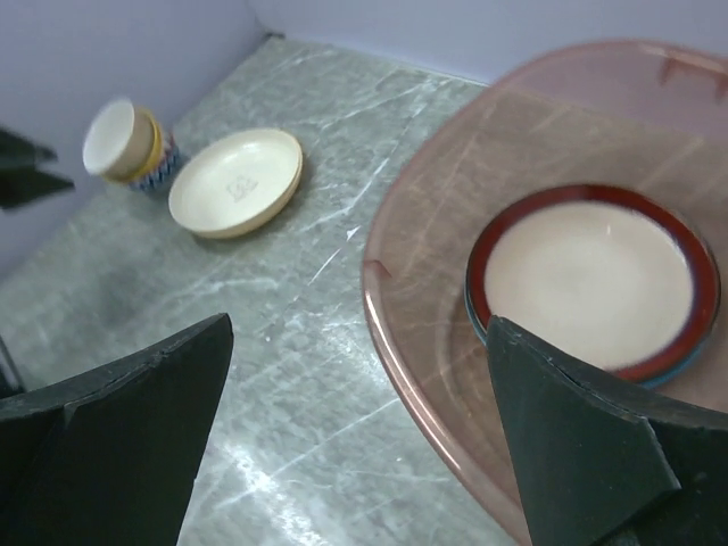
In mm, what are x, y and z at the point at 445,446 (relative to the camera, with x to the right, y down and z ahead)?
(39, 95, 241)

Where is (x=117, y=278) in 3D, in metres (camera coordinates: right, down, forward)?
(-0.373, 0.011, 0.651)

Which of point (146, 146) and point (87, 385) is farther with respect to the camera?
point (146, 146)

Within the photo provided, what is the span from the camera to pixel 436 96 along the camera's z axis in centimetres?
64.1

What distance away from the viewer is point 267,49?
0.875 meters

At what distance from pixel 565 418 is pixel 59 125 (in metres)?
0.900

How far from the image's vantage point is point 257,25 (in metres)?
0.920

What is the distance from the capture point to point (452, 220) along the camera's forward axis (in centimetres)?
51.4

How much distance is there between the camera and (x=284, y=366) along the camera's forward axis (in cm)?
48.2

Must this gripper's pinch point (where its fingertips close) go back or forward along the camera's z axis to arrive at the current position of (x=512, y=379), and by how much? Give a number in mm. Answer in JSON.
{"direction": "back", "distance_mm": 24}

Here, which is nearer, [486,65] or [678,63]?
[678,63]

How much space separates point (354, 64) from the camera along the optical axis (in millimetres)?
749

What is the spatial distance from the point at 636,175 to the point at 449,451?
37.8 centimetres

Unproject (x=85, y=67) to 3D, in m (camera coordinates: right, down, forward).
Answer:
(-0.475, -0.336, 0.732)

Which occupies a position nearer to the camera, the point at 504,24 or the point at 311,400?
the point at 311,400

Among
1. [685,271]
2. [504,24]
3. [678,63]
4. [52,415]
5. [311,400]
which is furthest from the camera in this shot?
[504,24]

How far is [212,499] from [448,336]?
27.9 centimetres

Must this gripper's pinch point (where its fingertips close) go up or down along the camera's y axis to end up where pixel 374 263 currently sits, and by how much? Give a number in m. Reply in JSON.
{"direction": "up", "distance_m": 0.024}

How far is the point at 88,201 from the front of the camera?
31.05 inches

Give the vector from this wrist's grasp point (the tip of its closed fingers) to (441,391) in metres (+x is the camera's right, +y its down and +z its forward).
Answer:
(0.070, 0.094, 0.267)

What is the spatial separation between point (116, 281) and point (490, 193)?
1.758 feet

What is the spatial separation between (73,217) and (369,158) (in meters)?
0.548

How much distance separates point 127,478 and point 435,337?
0.375 metres

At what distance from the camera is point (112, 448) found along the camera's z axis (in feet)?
0.273

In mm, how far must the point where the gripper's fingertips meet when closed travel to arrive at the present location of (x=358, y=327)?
333

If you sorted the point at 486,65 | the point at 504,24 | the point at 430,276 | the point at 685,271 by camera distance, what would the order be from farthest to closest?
the point at 486,65, the point at 504,24, the point at 430,276, the point at 685,271

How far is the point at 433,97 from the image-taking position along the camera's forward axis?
641 millimetres
